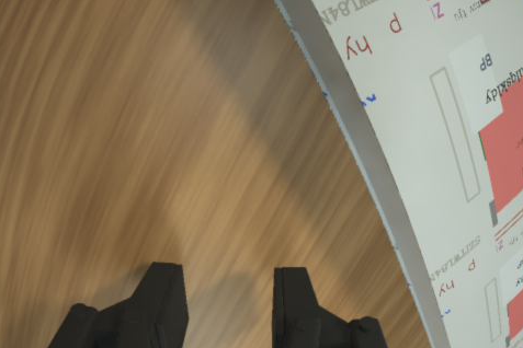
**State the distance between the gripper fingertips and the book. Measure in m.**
approx. 0.094m

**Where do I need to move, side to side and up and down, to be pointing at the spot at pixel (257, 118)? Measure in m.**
0.009m to the right, then 0.053m up

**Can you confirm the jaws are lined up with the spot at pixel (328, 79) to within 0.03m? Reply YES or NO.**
NO

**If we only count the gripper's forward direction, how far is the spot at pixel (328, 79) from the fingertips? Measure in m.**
approx. 0.016m

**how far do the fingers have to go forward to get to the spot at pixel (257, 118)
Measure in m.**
approx. 0.016m

